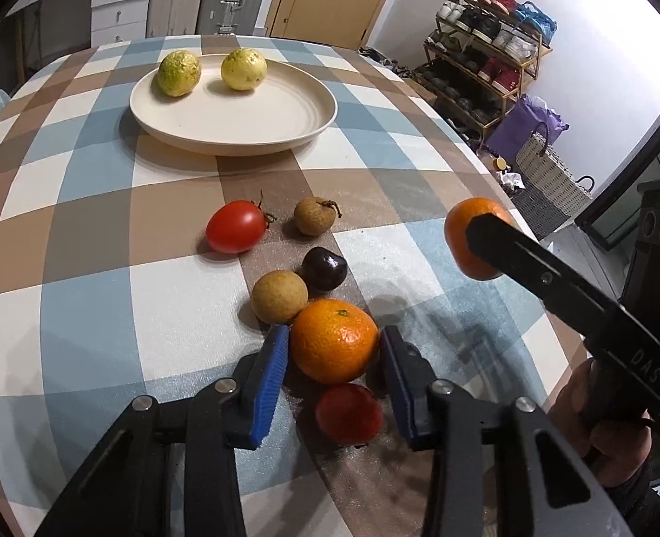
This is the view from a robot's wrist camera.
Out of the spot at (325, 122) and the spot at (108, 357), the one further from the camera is the spot at (325, 122).
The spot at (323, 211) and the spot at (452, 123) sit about 183 centimeters from each other.
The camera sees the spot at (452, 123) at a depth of 157 centimeters.
